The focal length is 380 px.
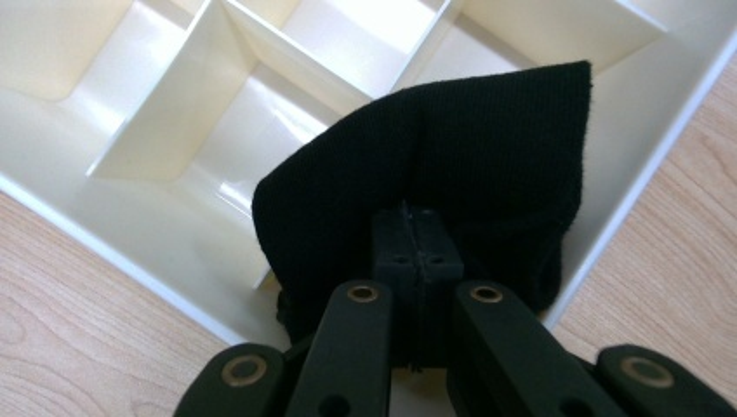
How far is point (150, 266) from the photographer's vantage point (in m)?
0.082

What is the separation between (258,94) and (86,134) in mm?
71

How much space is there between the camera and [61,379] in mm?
154

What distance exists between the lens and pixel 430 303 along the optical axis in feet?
0.258

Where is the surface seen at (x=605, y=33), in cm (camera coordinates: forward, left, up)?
(12.2, -7.8, 5.7)

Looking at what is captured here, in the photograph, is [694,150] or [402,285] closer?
[402,285]

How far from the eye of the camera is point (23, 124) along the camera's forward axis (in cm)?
11.6

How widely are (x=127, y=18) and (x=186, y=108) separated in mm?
63

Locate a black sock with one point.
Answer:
[435, 174]

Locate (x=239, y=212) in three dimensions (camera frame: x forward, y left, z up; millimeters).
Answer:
(154, 52, -1)

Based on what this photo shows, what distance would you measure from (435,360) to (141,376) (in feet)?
0.442

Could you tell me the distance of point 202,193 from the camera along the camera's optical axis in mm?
153

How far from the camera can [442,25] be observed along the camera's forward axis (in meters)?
0.142

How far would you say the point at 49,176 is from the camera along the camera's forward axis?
92mm

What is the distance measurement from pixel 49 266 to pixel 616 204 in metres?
0.201

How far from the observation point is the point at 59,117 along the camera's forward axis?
147 mm

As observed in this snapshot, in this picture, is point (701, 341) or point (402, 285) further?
point (701, 341)

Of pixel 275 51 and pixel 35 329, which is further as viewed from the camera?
pixel 35 329
